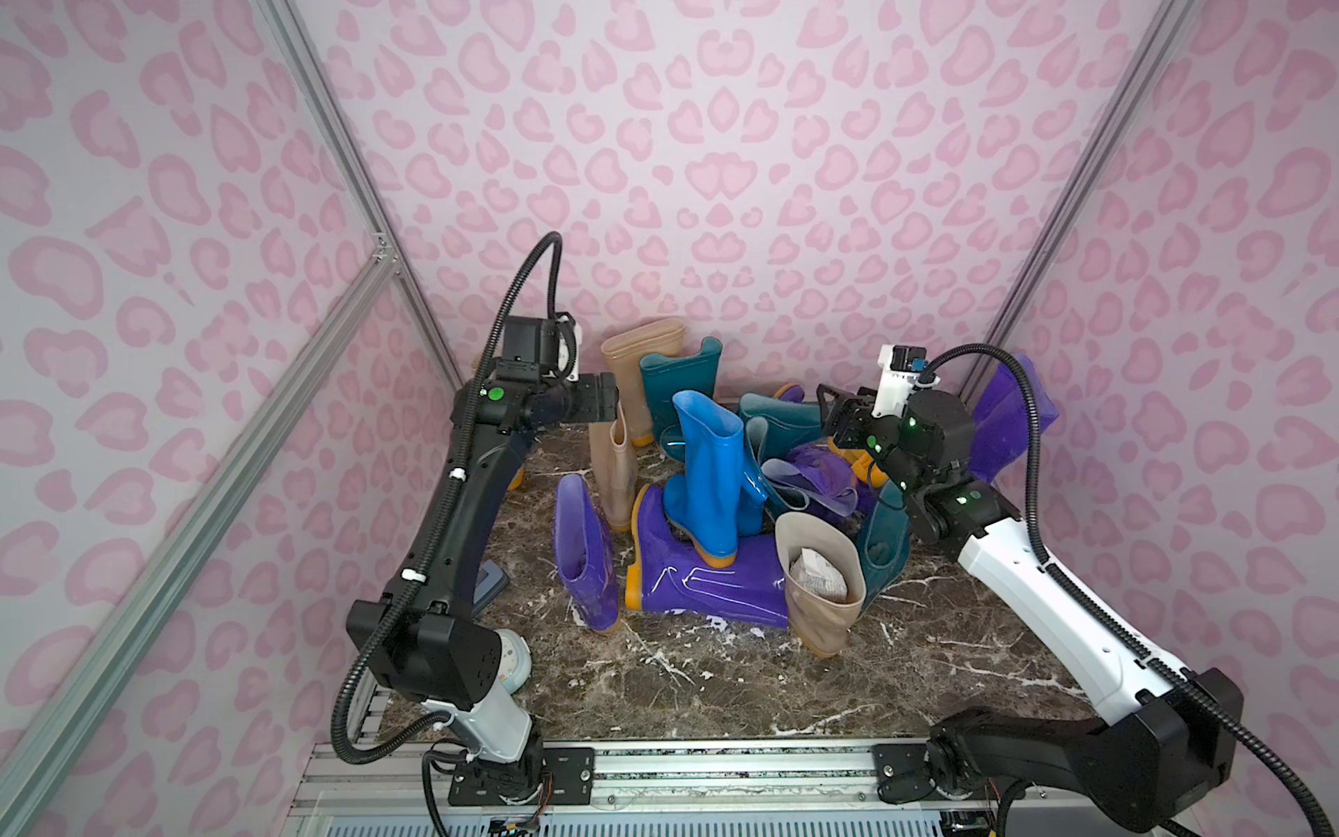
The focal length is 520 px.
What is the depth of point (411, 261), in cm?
99.3
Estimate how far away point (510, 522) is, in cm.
102.8
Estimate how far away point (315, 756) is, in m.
0.79
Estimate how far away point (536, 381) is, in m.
0.58
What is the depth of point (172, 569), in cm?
53.6
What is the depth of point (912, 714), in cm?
80.6
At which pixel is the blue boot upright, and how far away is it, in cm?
(715, 501), 81.0 cm
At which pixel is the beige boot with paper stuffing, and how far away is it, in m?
(822, 558), 0.747 m
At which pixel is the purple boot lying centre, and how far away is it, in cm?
(665, 575), 87.7 cm
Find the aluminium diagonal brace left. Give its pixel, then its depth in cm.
(179, 552), 54.8 cm
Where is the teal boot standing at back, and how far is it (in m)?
(664, 376), 0.942 m
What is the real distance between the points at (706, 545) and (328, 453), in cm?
62.0
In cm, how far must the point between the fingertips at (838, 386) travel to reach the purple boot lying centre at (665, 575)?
41.6
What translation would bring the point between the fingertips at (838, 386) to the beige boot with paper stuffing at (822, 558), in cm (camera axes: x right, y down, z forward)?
-2.3, 24.7, -0.1
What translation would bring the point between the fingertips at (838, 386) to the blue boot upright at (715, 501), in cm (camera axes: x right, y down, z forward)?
-17.3, 17.1, 6.2
